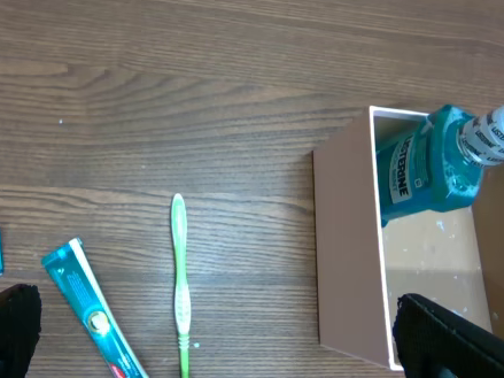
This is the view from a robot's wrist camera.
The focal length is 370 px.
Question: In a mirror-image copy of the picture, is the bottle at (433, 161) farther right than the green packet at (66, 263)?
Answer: no

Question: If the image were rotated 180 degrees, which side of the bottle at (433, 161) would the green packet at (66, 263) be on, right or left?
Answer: right

